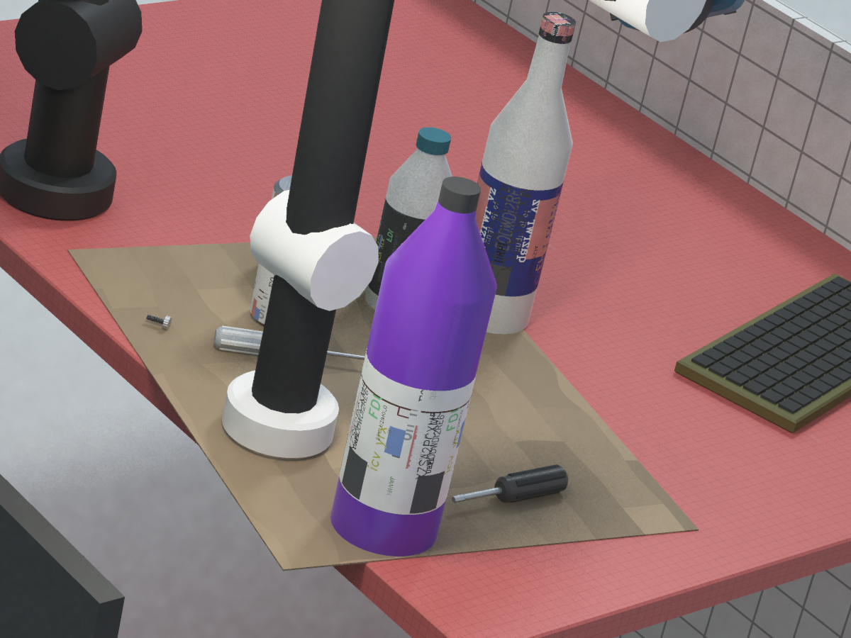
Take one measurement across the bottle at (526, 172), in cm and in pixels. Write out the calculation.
Actual size ≈ 7.5 cm
Edge pixels: (482, 162), (563, 182)
Size in the image = √((563 − 482)² + (182 − 162)²) = 83 px
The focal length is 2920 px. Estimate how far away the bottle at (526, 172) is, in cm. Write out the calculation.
Depth = focal length × actual size ÷ size in the image = 2920 × 7.5 ÷ 83 = 263.9 cm
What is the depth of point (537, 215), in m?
2.633
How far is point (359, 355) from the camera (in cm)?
257.6
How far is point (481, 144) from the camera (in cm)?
304.7
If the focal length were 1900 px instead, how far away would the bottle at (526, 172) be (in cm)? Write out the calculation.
Depth = focal length × actual size ÷ size in the image = 1900 × 7.5 ÷ 83 = 171.7 cm
